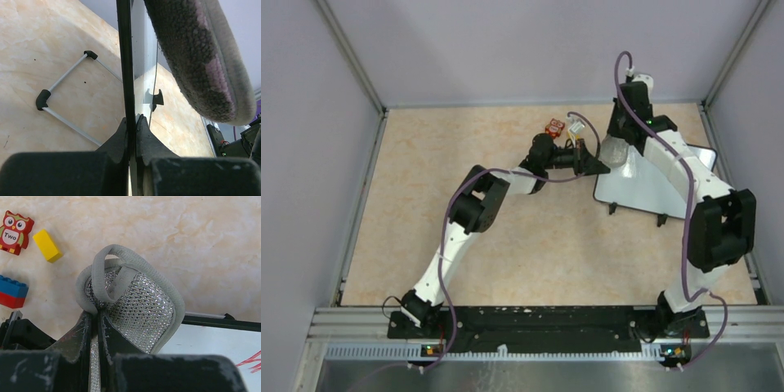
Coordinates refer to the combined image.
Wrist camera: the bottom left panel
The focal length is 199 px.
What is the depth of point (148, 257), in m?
0.330
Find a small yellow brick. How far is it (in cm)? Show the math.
Location: (48, 245)
Edges: (37, 232), (56, 260)
Size in the image = √((56 - 37)² + (260 - 232)²) = 34 px
Actual size ≈ 5.5 cm
Depth = focal length · actual size / size in the image = 199 · 5.5 / 34 = 32.2 cm
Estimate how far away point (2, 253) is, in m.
0.363
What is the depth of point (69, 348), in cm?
7.7
